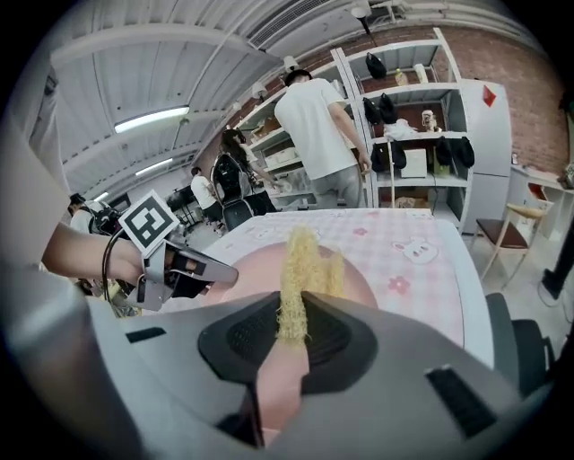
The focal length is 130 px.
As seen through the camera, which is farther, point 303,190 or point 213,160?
point 213,160

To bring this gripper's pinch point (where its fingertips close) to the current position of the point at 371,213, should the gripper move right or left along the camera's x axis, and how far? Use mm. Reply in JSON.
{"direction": "right", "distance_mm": 259}

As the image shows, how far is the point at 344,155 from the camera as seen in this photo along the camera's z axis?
0.72 m

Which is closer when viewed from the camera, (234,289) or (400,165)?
(234,289)

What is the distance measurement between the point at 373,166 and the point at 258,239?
1.27 meters

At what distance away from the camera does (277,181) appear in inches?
76.99

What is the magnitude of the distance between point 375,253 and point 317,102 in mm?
828

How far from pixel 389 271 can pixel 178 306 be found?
47.6 centimetres

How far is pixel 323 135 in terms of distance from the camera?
26.80 inches

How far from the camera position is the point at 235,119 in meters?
2.52

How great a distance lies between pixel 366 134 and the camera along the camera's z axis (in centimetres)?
101.8

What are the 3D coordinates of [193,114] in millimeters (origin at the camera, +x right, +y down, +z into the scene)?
(-2126, -2418, 2043)

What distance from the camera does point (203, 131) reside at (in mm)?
3164

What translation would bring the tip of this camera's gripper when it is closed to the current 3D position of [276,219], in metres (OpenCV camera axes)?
(-0.054, -0.079, 0.467)

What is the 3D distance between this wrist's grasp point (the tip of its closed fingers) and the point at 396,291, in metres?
0.18

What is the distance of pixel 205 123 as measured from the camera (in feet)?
9.18

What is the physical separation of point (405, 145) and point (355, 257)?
1.42 metres

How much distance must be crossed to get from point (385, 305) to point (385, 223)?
9.30 inches

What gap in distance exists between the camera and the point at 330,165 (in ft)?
2.46

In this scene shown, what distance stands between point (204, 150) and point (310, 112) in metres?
4.89

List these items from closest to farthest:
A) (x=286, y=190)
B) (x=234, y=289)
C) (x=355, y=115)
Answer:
(x=234, y=289)
(x=355, y=115)
(x=286, y=190)

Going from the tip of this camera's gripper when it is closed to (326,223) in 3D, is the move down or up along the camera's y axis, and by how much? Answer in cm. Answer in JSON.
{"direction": "up", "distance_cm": 6.1}

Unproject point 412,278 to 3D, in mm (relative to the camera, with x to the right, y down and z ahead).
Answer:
(197, 85, 167)

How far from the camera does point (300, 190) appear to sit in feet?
5.74

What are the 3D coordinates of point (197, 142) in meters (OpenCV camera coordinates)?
(-3.247, -2.900, 3.708)

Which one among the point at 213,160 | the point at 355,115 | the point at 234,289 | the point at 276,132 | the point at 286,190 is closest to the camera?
the point at 234,289
